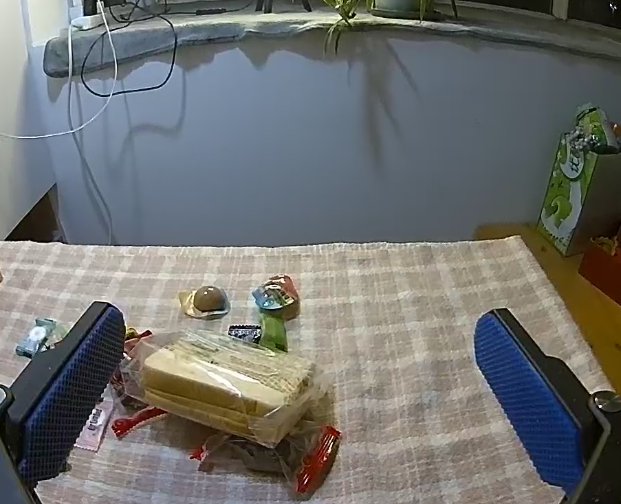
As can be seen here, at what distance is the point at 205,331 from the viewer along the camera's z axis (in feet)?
1.176

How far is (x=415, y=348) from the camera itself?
34.4 centimetres

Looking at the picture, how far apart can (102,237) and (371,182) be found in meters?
0.636

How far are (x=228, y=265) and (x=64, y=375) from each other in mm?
358

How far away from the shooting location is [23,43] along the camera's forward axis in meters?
0.630

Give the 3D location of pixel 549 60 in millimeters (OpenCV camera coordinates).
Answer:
(490, -367, 693)

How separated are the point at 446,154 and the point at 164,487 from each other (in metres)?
0.773

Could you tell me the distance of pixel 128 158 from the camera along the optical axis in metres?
0.812

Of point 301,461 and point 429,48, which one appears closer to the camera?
point 301,461

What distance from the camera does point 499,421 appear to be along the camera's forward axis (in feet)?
0.918

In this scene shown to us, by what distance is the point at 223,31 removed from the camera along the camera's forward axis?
663mm

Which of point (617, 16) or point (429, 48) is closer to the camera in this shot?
point (429, 48)

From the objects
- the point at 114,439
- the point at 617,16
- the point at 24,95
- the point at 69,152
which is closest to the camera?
the point at 114,439

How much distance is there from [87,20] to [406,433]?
37.98 inches

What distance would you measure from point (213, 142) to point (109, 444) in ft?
2.120

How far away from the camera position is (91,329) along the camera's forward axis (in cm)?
9.1

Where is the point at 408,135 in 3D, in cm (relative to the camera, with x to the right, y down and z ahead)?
(19.3, -22.4, 79.3)

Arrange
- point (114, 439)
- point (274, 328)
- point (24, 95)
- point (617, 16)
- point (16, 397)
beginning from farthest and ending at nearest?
point (617, 16), point (24, 95), point (274, 328), point (114, 439), point (16, 397)

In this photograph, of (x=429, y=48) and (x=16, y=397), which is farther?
(x=429, y=48)

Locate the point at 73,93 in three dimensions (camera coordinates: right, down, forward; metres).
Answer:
(-0.481, -0.307, 0.718)

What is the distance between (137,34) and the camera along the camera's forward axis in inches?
25.83

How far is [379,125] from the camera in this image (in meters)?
0.781

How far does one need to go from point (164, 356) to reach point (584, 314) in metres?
0.747
